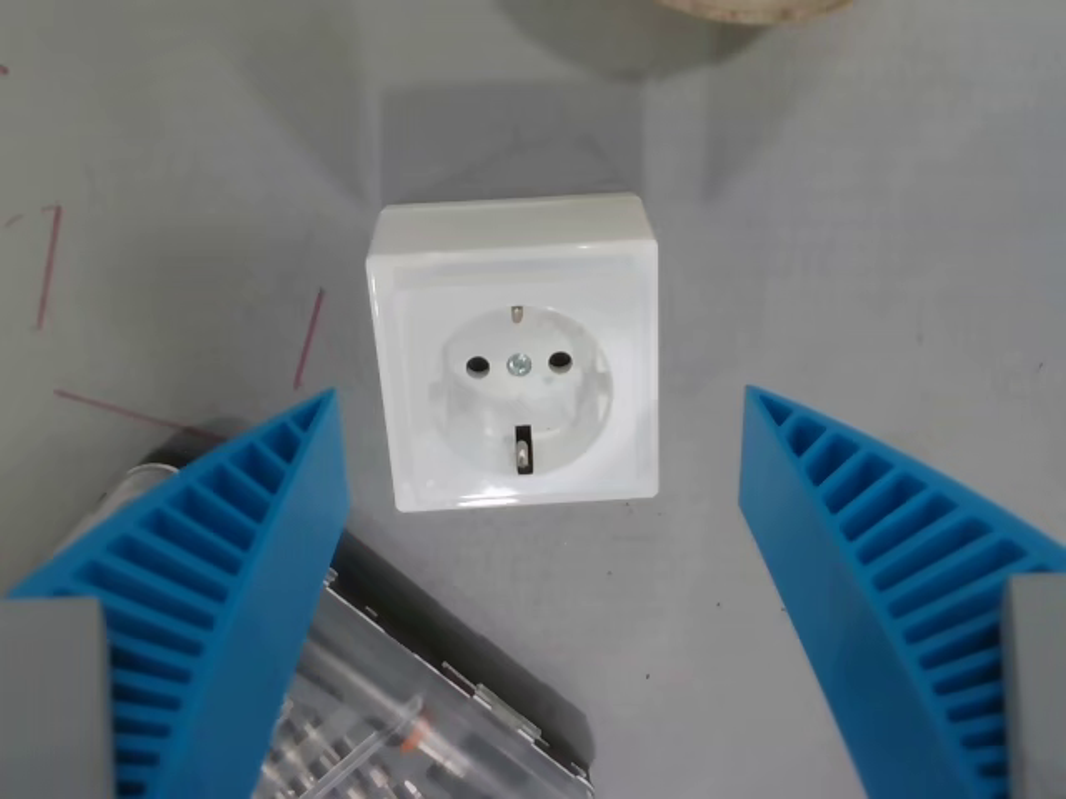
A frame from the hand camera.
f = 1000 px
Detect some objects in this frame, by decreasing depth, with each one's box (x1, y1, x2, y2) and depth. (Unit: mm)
1. clear plastic case: [253, 589, 593, 799]; 287 mm
2. white power socket: [366, 195, 658, 511]; 227 mm

